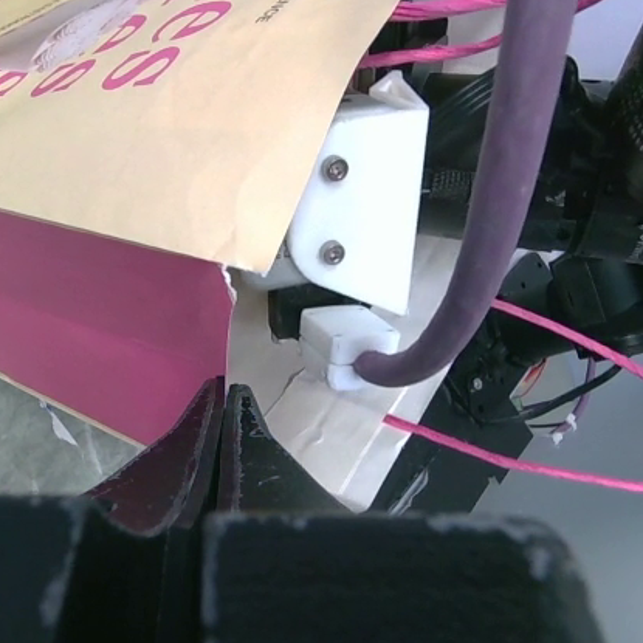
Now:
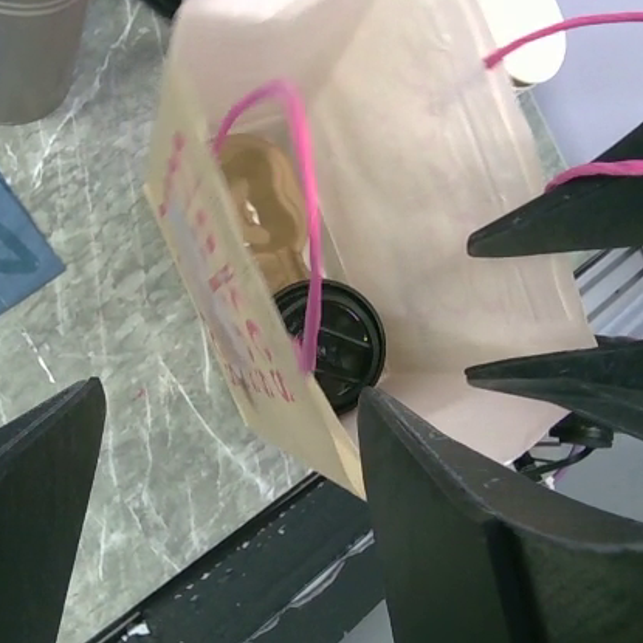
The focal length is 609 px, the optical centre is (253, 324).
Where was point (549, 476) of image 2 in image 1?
[569, 414]
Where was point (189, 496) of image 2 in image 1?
hidden
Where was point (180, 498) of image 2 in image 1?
hidden
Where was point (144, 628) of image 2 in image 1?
out of view
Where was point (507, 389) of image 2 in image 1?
moved
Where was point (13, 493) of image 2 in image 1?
on the gripper
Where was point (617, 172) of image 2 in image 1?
moved
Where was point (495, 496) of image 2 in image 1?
on the gripper
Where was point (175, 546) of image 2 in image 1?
hidden
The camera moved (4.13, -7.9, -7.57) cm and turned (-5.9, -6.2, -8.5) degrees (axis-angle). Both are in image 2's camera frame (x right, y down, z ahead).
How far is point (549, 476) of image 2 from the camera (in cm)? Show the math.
Same point in image 1: (569, 414)
Lens distortion: small
Without the rotation = (569, 414) rotated by (5.9, 6.2, 8.5) degrees = (639, 407)
Shift in x = 639 - 549 = 90 px
Pixels from centre = 639 - 253 = 386 px
Depth = (focal length · move right - pixels from centre · move ahead) / shift = (609 · 4.13 - 386 · (-7.57)) / 90 = (2515.17 - (-2922.02)) / 90 = 5437.19 / 90 = 60.4 cm
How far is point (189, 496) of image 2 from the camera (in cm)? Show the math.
Same point in image 1: hidden, so can't triangulate
Depth ≈ 46.2 cm
